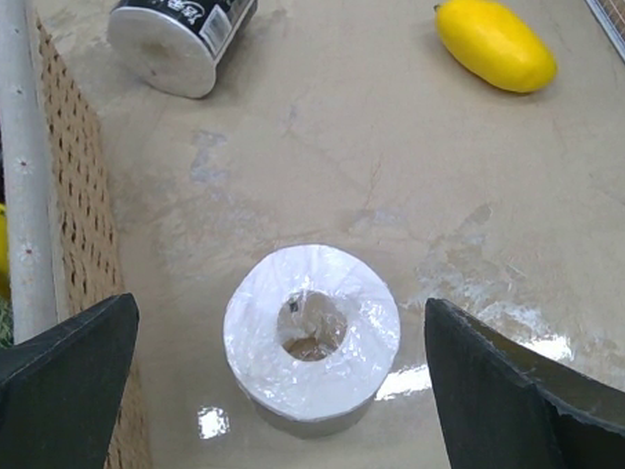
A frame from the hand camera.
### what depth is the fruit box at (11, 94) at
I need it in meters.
0.276

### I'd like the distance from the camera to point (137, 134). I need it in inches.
19.0

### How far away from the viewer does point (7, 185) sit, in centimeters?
25.2

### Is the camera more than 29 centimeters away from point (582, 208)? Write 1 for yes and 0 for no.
1

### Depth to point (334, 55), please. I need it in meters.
0.522

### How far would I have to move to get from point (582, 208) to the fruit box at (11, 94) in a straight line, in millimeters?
422

